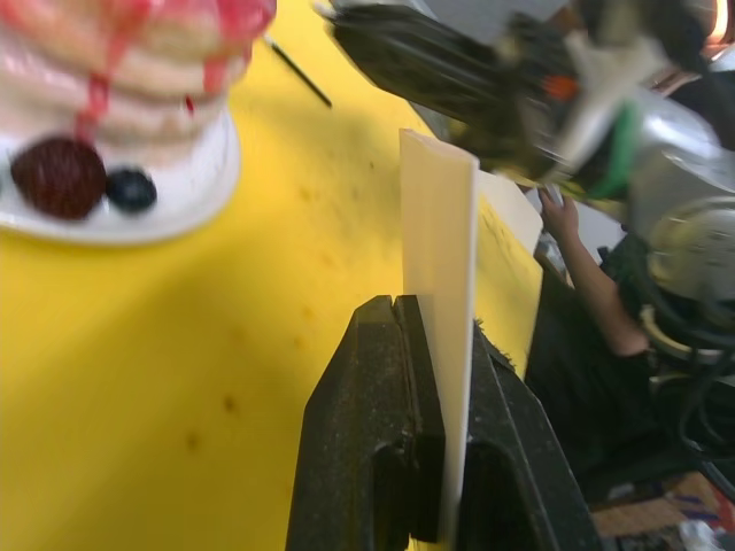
Check whether the distance from the camera to the spot at column 223, row 60 exceeds 0.09 metres. Return a boolean.

true

The dark match at pixel column 296, row 71 vs the spot at column 37, row 150: is the first one nearer the camera? Return a boolean.

false

Which is closer: the spot at column 407, row 43, the spot at column 204, row 318? Answer in a sentence.

Depth-wise, of the spot at column 407, row 43 and the spot at column 204, row 318, the nearer is the spot at column 204, row 318.

